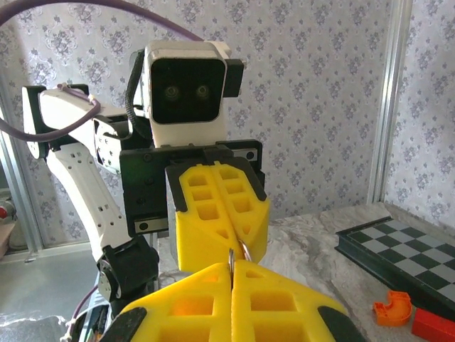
How far should the jaws open to grab the orange block @ (394, 313) in mm? A rough figure will do. Leave out the unit.

62

Order the chessboard @ (409, 260) and the orange block @ (394, 313) by distance to the camera: which is closest?

orange block

How far is the chessboard @ (409, 260) to the orange block @ (394, 313) in mm? A rough figure will do. Leave out the unit.

133

